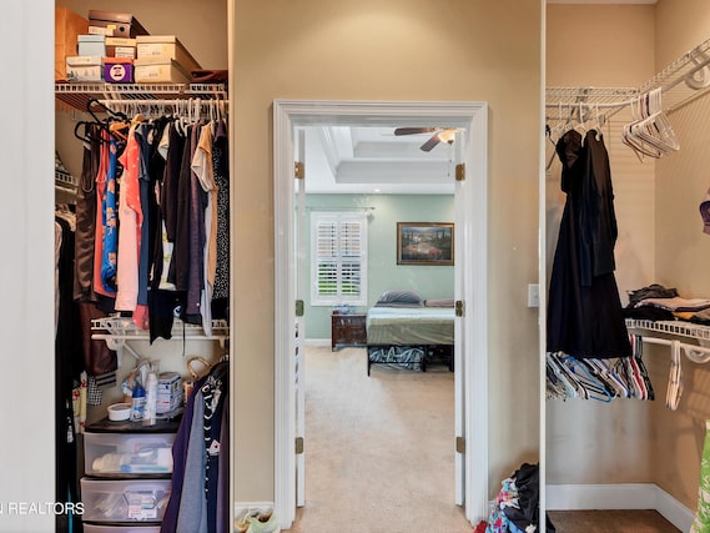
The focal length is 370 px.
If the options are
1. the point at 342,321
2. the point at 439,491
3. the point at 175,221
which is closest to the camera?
the point at 175,221

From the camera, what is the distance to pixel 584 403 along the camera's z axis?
178 cm

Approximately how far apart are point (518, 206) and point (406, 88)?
2.56ft

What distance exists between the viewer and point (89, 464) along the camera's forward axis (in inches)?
69.4

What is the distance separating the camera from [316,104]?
5.71ft

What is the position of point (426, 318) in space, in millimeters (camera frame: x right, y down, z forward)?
(673, 492, 3431)

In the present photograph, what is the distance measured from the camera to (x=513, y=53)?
1711 mm

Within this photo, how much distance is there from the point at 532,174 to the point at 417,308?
2.17 m

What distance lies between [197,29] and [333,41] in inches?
28.2

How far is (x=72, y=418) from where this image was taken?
173 cm

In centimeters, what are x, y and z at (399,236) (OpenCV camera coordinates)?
(52, -35, 421)

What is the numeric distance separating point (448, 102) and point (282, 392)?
1.57 metres

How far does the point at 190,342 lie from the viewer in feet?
6.42

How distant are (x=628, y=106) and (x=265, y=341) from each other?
1944mm

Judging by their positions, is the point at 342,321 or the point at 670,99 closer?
the point at 670,99

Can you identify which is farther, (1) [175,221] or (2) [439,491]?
(2) [439,491]

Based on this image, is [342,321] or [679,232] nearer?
[679,232]

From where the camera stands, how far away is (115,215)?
63.2 inches

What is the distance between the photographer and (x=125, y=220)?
1575 millimetres

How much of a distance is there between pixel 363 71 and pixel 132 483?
219 centimetres

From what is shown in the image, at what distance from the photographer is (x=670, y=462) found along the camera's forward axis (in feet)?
5.63

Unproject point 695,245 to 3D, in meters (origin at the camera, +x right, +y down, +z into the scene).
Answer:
(1.52, -0.09, 1.57)

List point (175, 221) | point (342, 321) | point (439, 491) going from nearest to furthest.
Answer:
point (175, 221), point (439, 491), point (342, 321)
